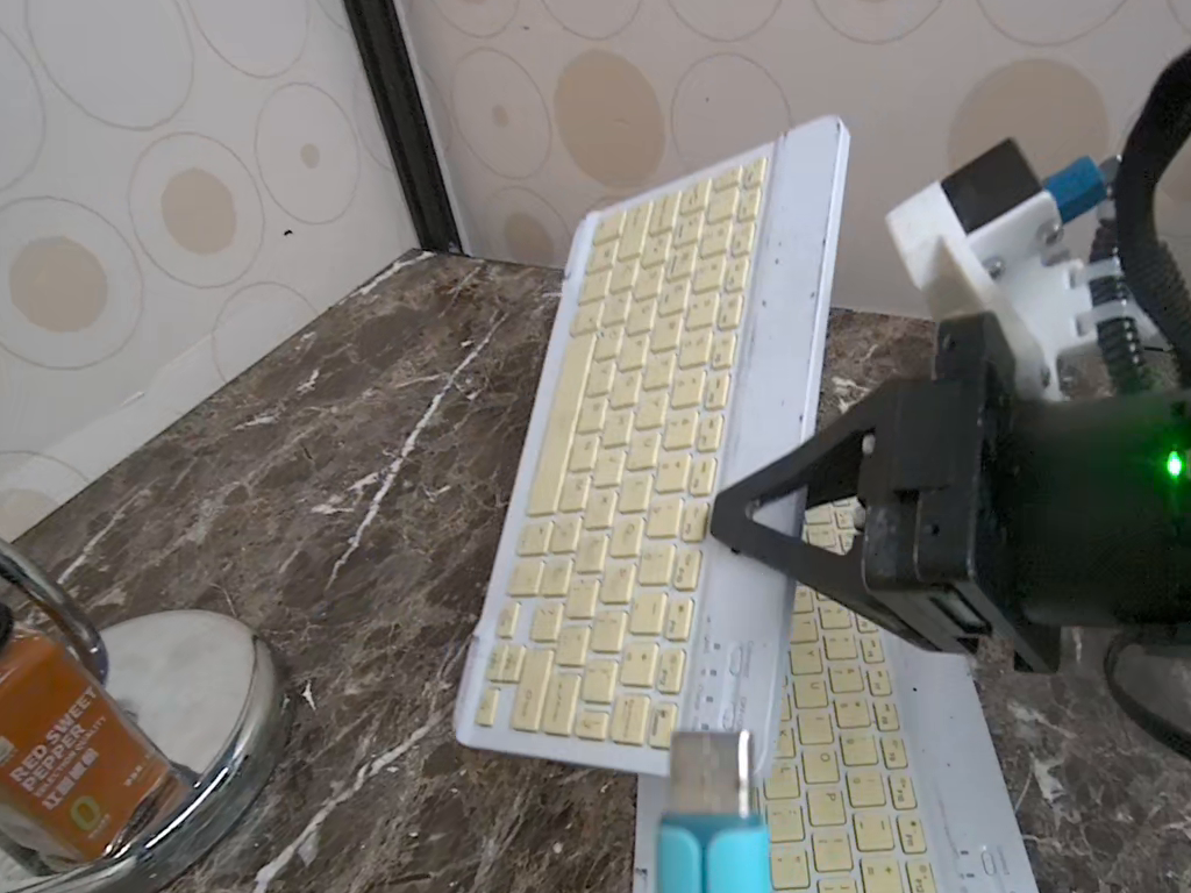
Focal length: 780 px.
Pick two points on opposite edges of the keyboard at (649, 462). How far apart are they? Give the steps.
Physical span ≈ 24.2 cm
Edges: (610, 769), (686, 179)
Span in the image = √((686 − 610)² + (769 − 179)²) = 595 px
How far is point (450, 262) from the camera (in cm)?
71.3
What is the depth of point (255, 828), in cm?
33.1
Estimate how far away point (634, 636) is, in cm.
27.3
